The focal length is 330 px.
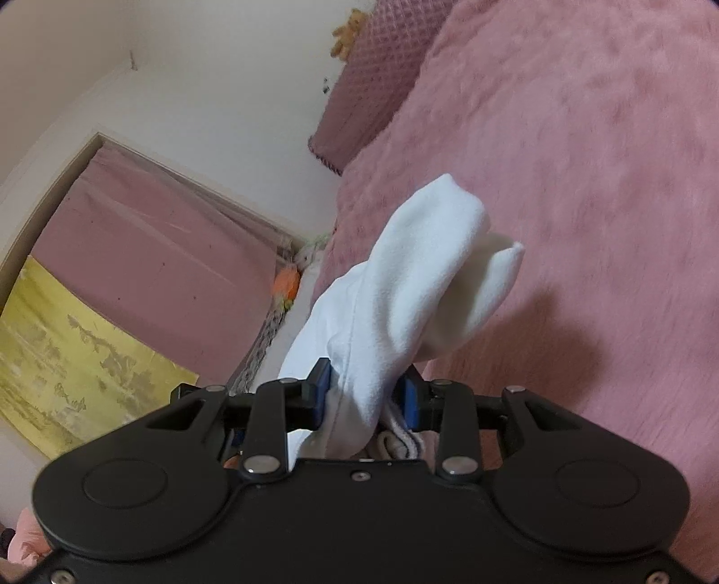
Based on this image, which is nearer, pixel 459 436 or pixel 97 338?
pixel 459 436

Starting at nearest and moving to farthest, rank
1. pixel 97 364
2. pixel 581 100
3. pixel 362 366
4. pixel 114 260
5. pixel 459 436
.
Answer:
pixel 459 436 → pixel 362 366 → pixel 581 100 → pixel 97 364 → pixel 114 260

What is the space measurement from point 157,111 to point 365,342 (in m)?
2.205

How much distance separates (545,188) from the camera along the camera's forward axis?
0.350m

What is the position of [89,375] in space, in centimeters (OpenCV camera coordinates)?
(-123.0, 37.4, 112.9)

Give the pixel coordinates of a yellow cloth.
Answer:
[58,360]

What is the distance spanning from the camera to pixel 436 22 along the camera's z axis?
3.083 feet

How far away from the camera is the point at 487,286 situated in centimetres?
12.9

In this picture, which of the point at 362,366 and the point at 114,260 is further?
the point at 114,260

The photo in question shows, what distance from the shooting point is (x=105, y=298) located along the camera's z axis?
1259 millimetres

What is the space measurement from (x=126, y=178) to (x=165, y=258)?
55.8cm

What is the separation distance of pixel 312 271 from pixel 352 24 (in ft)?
4.145

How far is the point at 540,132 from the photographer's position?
41.3 centimetres

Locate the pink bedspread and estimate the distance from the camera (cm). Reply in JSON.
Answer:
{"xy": [584, 180], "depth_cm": 28.0}

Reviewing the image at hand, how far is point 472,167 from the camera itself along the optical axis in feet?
2.046

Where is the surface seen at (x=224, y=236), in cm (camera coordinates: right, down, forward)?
(-68.1, -28.6, 158.1)

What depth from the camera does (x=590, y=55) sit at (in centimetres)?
32.5

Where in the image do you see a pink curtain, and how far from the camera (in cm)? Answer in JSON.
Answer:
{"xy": [148, 251], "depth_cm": 140.6}

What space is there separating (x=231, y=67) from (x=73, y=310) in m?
1.616

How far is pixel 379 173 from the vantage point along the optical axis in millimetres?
1135
